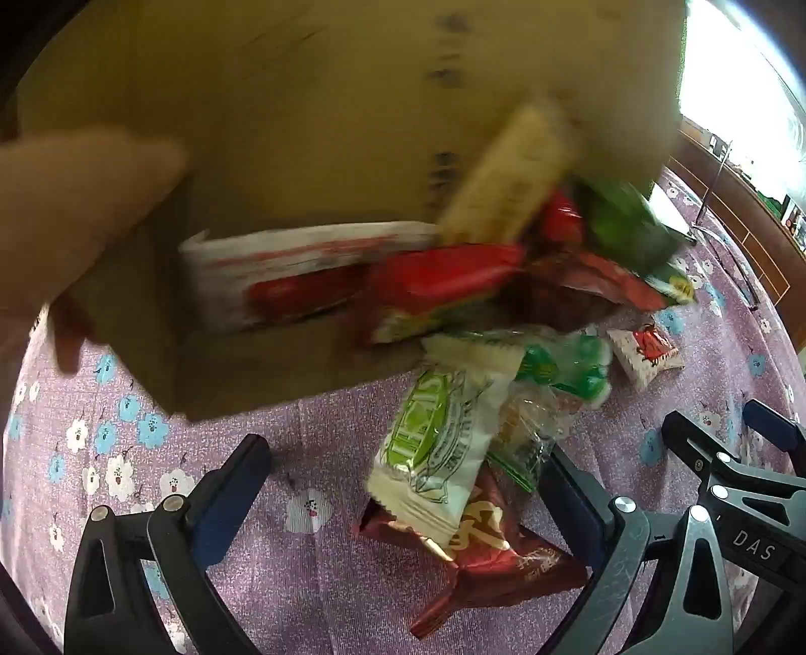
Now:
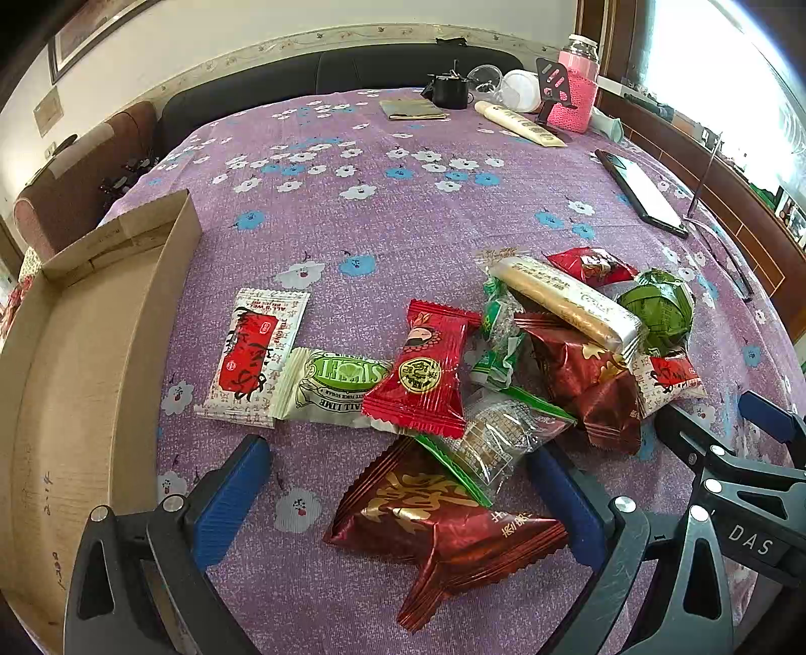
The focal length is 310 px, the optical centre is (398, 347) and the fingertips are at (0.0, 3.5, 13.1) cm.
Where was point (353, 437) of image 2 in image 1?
[366, 438]
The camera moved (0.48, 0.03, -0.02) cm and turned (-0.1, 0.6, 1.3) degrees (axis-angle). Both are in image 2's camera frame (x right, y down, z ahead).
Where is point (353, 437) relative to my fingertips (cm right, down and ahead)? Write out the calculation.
Same point in image 1: (366, 438)
Lens distortion: small
Without the rotation = (366, 438) rotated by (0.1, -0.6, -1.3) degrees = (365, 438)
Shift in x = 365 − 353 = 12 px
Pixels from centre = 365 − 398 = -33 px
Depth = (focal length × move right − pixels from centre × move ahead) / shift = (310 × 0.48 − (-33) × (-0.02)) / 12 = (148.8 − 0.66) / 12 = 148.14 / 12 = 12.3 cm
Right of the camera = (x − centre x) × depth / focal length = (353 − 398) × 12.3 / 310 = -1.8 cm
Down from the camera = (y − centre y) × depth / focal length = (437 − 347) × 12.3 / 310 = 3.6 cm
From the fingertips = (right, down, depth) − fingertips = (-1.8, 3.6, 12.3) − (0.0, 3.5, 13.1) = (-1.8, 0.1, -0.8) cm
Between the fingers? yes
